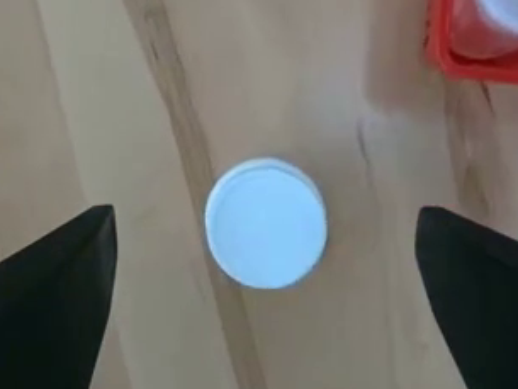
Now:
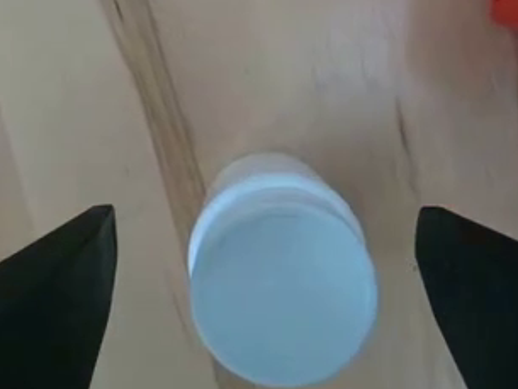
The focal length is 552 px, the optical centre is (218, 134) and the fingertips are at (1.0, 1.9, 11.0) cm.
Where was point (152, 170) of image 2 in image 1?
[177, 171]
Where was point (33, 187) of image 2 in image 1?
[89, 181]
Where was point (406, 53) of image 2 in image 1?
[363, 84]
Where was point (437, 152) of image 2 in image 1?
[387, 158]
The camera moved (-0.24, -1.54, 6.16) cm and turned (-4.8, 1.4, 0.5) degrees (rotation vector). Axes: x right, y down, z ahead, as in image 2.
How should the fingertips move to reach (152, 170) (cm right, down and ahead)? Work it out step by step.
Match in image 1: (177, 171)
Lens distortion: small
Without the rotation = (177, 171) rotated by (4.8, -1.4, -0.5) degrees = (164, 125)
Parallax in y = 125 - 170 = -45 px
Pixels from centre = 125 - 134 = -9 px
Depth = (focal length * move down - pixels from centre * move ahead) / parallax = (552 * (-1.54) - (-9) * 6.16) / (-45) = (-850.08 - (-55.44)) / (-45) = -794.64 / (-45) = 17.7 cm
Right of the camera = (x - centre x) * depth / focal length = (152 - 218) * 17.7 / 552 = -2.1 cm
Down from the camera = (y - centre y) * depth / focal length = (170 - 134) * 17.7 / 552 = 1.2 cm
From the fingertips = (right, down, depth) - fingertips = (-2.1, 1.2, 17.7) - (1.0, 1.9, 11.0) = (-3.1, -0.7, 6.7) cm
Between the fingers? no
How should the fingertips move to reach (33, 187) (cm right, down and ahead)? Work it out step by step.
Match in image 1: (89, 181)
Lens distortion: small
Without the rotation = (89, 181) rotated by (4.8, -1.4, -0.5) degrees = (75, 136)
Parallax in y = 136 - 187 = -51 px
Pixels from centre = 136 - 134 = 2 px
Depth = (focal length * move down - pixels from centre * move ahead) / parallax = (552 * (-1.54) - 2 * 6.16) / (-51) = (-850.08 - 12.32) / (-51) = -862.4 / (-51) = 16.9 cm
Right of the camera = (x - centre x) * depth / focal length = (33 - 218) * 16.9 / 552 = -5.7 cm
Down from the camera = (y - centre y) * depth / focal length = (187 - 134) * 16.9 / 552 = 1.6 cm
From the fingertips = (right, down, depth) - fingertips = (-5.7, 1.6, 16.9) - (1.0, 1.9, 11.0) = (-6.7, -0.3, 5.9) cm
Between the fingers? no
